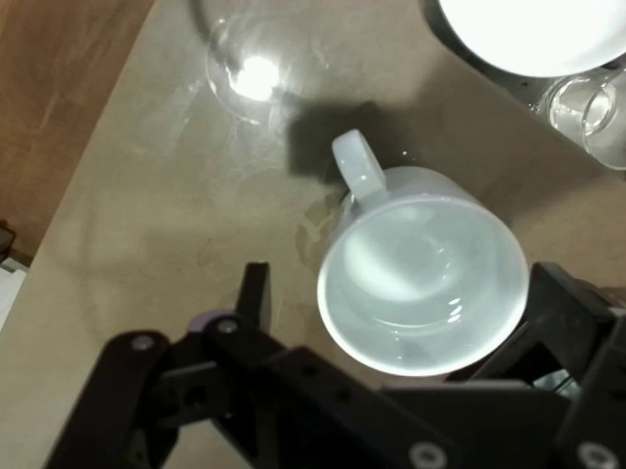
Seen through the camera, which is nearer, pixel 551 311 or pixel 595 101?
pixel 551 311

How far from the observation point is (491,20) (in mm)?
338

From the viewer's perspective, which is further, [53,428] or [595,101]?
[595,101]

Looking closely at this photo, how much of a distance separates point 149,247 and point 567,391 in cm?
24.5

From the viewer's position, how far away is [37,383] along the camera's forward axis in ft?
1.084

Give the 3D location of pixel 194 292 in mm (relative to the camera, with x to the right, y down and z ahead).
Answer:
(-73, 36, 294)

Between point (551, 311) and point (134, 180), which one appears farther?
point (134, 180)

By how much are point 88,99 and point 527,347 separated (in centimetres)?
116.1

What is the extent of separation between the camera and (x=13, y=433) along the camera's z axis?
35.1cm

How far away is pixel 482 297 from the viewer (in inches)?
8.21

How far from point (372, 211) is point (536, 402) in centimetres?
10.3

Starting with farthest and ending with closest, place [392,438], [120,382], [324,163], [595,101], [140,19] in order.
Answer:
[140,19] > [595,101] > [324,163] > [120,382] > [392,438]

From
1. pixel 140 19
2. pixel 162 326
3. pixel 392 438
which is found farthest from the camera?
pixel 140 19

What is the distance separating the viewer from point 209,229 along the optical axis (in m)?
0.276

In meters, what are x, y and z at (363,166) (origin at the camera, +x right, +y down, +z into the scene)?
(0.021, -0.028, 0.198)

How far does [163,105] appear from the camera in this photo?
0.816 feet

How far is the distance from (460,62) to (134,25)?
1046 mm

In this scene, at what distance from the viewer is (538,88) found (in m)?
0.406

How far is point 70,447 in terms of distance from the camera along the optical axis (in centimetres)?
7.9

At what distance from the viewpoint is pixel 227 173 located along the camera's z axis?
0.262 metres

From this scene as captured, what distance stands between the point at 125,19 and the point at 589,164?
1094 millimetres

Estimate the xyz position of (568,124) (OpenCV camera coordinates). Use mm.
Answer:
(212, -92, 398)

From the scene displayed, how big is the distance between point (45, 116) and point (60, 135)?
0.055m
